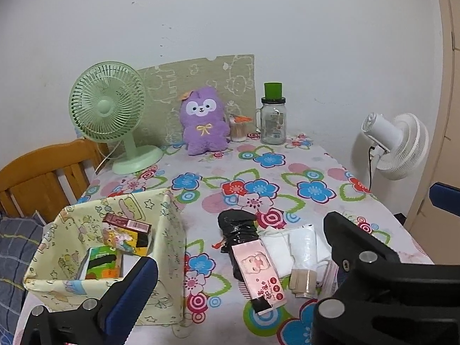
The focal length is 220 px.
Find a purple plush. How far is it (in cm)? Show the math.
Position in the image: (201, 113)
Endpoints: (181, 124), (224, 116)
Span in the image = √((224 - 181)² + (124 - 116)²) = 44 px
True span ≈ 12.9 cm
Distance from the camera = focal length × true span / span in the image = 220 × 12.9 / 44 = 64.5 cm
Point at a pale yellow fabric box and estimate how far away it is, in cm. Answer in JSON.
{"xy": [74, 231], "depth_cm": 26.9}
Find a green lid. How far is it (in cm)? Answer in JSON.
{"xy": [274, 89], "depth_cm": 55.9}
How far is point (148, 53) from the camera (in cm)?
53.4
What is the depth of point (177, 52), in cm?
55.7
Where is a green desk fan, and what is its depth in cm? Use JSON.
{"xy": [107, 96], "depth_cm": 39.8}
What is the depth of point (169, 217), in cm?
24.9
